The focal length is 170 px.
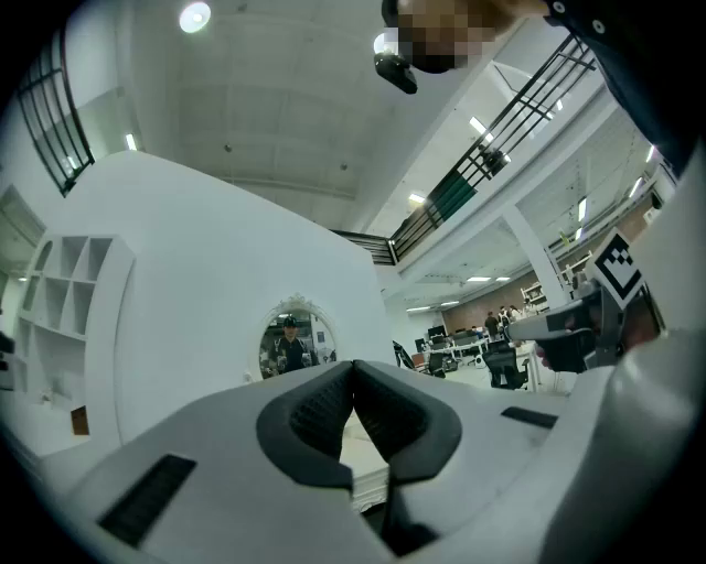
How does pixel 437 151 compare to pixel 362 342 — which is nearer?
pixel 362 342

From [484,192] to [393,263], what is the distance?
2578 millimetres

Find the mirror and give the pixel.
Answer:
(290,342)

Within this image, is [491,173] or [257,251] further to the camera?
[491,173]

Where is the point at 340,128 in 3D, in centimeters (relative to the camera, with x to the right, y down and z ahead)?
(-29.8, -352.8, 301.2)

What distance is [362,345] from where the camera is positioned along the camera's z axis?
1.14 m

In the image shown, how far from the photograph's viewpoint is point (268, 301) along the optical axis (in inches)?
39.78

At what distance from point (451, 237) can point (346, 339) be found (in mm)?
2837

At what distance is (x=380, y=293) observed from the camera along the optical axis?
4.677 ft

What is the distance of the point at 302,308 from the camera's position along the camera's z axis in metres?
1.05

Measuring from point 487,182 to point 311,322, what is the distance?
335.9 centimetres

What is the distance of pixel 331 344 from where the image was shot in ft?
3.53

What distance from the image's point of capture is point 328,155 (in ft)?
11.94

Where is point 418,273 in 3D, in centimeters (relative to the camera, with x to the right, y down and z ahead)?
(146.1, -16.6, 356.8)

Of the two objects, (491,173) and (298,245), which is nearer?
(298,245)

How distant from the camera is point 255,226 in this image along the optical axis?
118.7 cm

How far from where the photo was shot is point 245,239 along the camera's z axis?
1.11 m

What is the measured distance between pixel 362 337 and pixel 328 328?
0.27m
